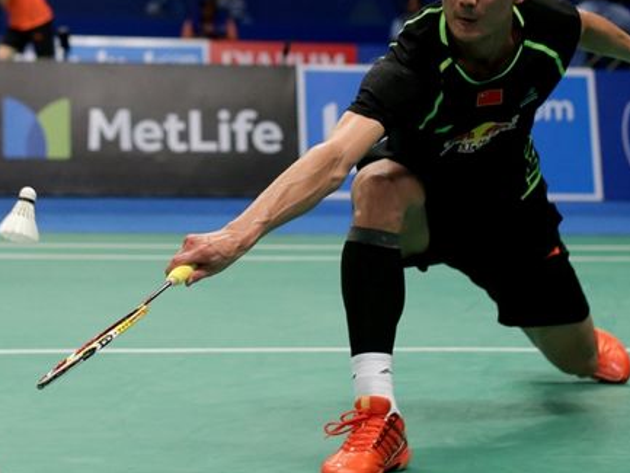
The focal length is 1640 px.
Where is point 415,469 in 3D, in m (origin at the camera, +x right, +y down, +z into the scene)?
(0.25, 0.58, 4.05)

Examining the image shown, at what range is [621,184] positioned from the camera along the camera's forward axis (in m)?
10.4

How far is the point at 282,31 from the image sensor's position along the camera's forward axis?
767 inches

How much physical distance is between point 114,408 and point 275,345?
1127 millimetres

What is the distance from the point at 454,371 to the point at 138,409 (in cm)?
115

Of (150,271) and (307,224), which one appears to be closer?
(150,271)

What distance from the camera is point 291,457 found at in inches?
163

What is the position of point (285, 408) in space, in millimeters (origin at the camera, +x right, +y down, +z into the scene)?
(-84, 495, 4736)

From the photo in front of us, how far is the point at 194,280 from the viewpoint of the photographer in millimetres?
3185

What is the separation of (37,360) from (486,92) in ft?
6.60

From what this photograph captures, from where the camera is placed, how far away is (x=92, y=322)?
6.16 metres

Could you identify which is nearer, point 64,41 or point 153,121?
point 153,121

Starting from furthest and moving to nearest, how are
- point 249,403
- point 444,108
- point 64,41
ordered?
point 64,41
point 249,403
point 444,108

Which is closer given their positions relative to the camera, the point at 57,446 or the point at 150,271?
the point at 57,446

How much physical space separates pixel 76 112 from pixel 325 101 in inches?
60.4

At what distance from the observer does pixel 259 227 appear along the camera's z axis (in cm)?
331

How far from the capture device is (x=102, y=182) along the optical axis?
10090 mm

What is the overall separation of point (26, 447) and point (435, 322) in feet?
7.89

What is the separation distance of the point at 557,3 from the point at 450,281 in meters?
3.13

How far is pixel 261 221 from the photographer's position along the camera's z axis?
3.33 meters

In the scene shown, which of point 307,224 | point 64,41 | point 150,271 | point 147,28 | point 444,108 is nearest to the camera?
point 444,108

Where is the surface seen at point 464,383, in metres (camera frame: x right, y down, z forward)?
(0.47, 0.46, 5.14)

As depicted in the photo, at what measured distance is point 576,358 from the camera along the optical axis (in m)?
4.95
